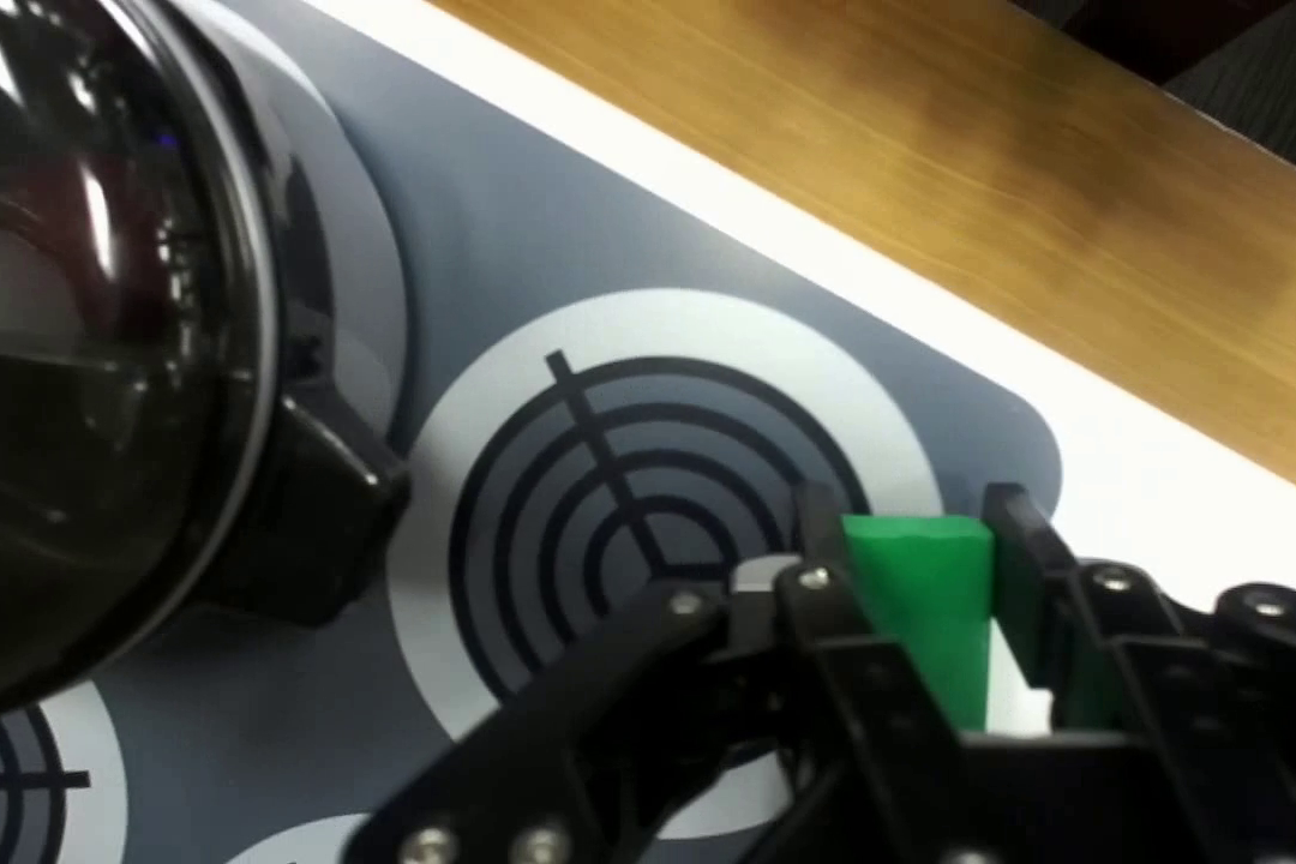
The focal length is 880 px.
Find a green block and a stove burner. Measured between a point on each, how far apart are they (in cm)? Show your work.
Green block: at (919, 556), depth ≈ 16.0 cm
Stove burner: at (664, 466), depth ≈ 18.4 cm
Offset in the image plane ≈ 5.1 cm
Depth offset = 18.4 - 16.0 = 2.4 cm
Distance = √(offset in the image plane² + depth offset²) = √(5.1² + 2.4²) = 5.6 cm
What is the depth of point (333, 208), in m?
0.15
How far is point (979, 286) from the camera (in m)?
0.69
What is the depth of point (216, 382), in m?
0.12
